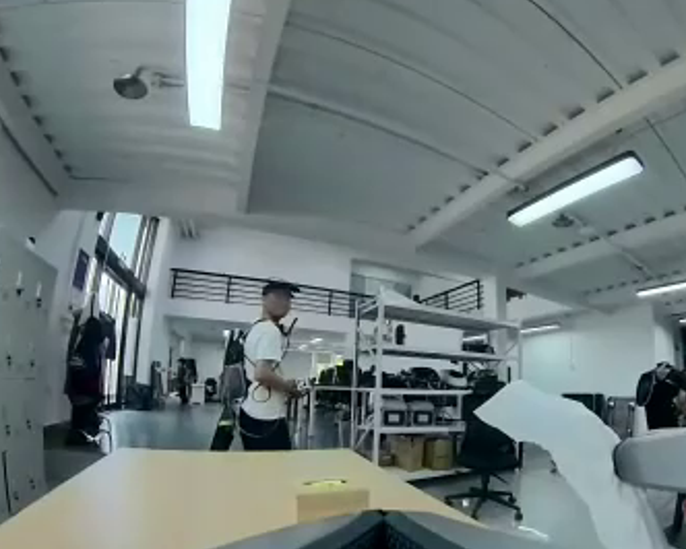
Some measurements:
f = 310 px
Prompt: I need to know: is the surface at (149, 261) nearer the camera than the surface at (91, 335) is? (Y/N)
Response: N.

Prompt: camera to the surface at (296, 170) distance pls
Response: Around 2.82 meters.

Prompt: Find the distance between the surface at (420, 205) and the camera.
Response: Around 3.20 meters.

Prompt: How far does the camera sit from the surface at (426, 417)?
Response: Around 2.84 meters.

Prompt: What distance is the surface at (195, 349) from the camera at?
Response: Around 5.36 meters.

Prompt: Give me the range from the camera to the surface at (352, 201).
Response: Around 3.24 meters.

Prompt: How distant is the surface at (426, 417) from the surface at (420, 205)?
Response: Around 2.19 meters.

